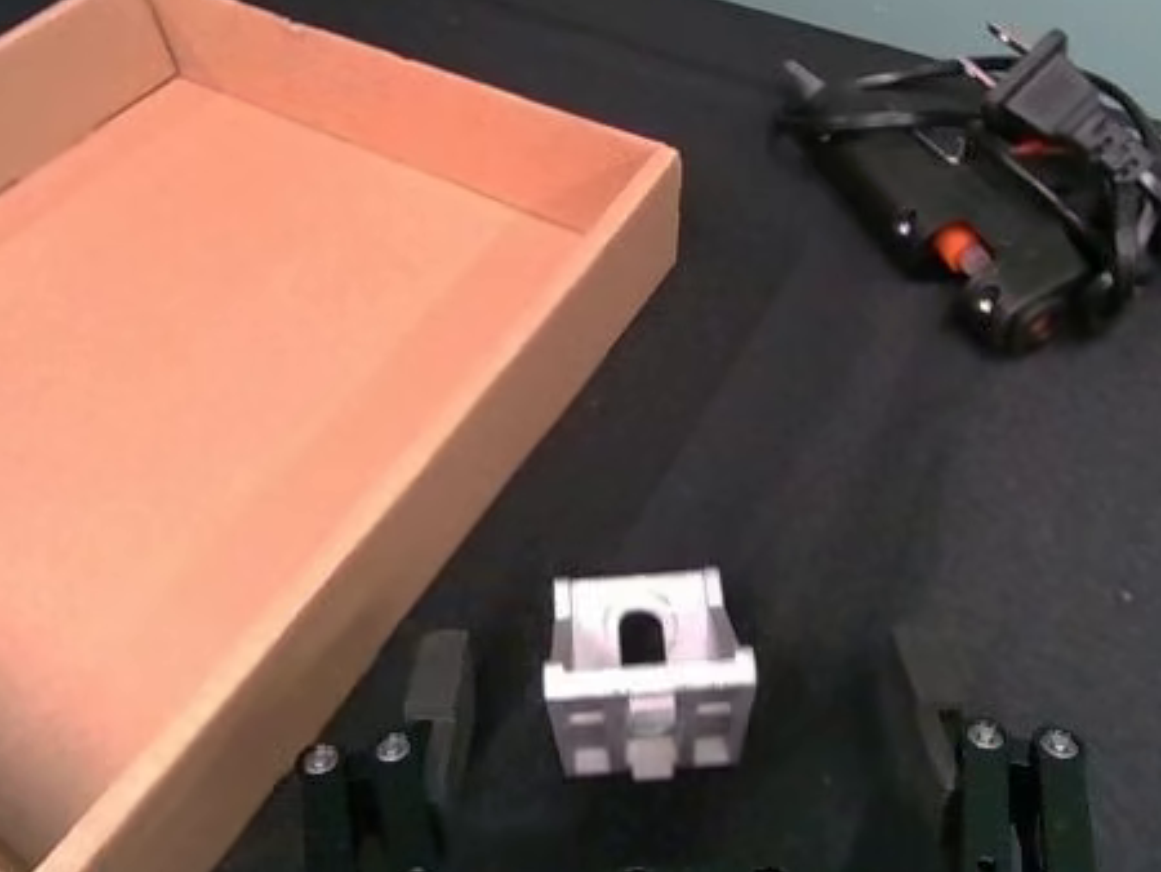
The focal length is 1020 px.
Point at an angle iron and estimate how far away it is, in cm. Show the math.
Pixel: (654, 674)
Edges: (542, 684), (755, 669)
Apparent size = √((755 − 542)² + (684 − 669)²) = 214 px
Physical size ≈ 3.6 cm
Distance from the camera = focal length × physical size ÷ apparent size = 1020 × 3.6 ÷ 214 = 17.2 cm
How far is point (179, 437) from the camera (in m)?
0.246
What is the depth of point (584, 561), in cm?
22.5
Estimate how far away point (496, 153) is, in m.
0.292
